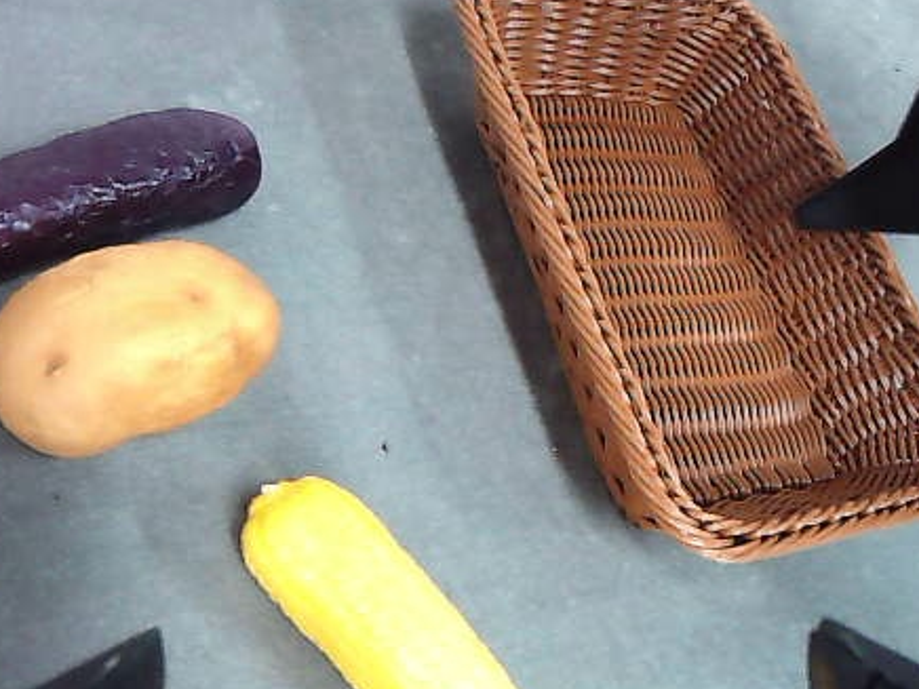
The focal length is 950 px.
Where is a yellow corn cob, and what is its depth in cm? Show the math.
Position in the image: (395, 635)
Edges: (352, 685), (449, 600)
Size in the image = sqrt((449 - 352)^2 + (685 - 600)^2) = 129 px
Actual size: about 4.1 cm
Depth = focal length * actual size / size in the image = 950 * 4.1 / 129 = 30.2 cm
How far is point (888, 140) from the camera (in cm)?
64.3
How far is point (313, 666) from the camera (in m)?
0.328
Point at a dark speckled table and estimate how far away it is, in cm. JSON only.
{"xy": [435, 378], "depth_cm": 40.3}
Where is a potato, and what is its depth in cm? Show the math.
Position in the image: (127, 344)
Edges: (97, 251), (159, 432)
Size in the image = sqrt((159 - 97)^2 + (432 - 251)^2) = 191 px
Actual size: about 6.0 cm
Depth = focal length * actual size / size in the image = 950 * 6.0 / 191 = 29.8 cm
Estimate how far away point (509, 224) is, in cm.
46.0
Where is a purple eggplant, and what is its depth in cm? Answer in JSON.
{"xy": [55, 207], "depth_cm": 32.4}
